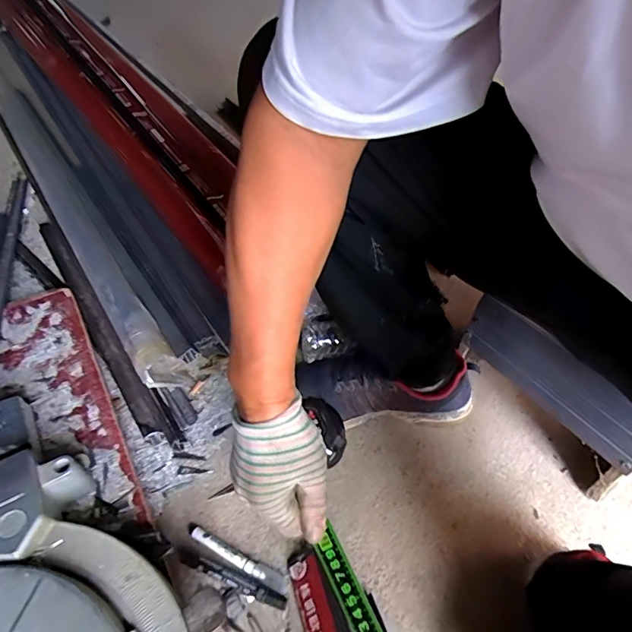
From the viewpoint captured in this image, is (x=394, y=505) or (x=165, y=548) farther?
(x=394, y=505)

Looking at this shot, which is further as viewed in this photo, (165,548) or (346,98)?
(165,548)

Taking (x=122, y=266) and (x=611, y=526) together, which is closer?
(x=611, y=526)

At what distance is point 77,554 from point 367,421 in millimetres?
380

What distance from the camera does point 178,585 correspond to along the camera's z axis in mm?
502

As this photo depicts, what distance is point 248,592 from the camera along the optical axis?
0.493 m

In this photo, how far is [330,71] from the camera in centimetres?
26.7

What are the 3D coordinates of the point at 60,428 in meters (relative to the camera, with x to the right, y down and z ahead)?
(-0.333, 0.146, 0.594)

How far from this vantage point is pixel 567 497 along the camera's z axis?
589mm

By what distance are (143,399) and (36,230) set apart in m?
0.533

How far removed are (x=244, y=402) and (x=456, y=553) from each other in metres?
0.342

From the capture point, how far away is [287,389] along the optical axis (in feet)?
1.275

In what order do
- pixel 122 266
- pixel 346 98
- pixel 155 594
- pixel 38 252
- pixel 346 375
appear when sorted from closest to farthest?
pixel 346 98 → pixel 155 594 → pixel 346 375 → pixel 122 266 → pixel 38 252

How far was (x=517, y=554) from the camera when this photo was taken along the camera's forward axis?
0.538 metres

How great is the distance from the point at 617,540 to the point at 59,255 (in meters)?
0.987

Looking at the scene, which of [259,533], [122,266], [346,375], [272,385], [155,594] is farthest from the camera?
[122,266]

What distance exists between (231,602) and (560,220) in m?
0.423

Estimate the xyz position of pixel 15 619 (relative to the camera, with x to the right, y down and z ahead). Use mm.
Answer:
(-256, 258, 389)

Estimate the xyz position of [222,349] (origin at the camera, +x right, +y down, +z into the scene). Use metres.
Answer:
(-0.146, 0.053, 0.717)

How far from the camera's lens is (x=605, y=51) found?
0.194m

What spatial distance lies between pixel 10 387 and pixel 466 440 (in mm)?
638

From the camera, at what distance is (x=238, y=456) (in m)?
0.405

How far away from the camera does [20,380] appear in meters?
0.641
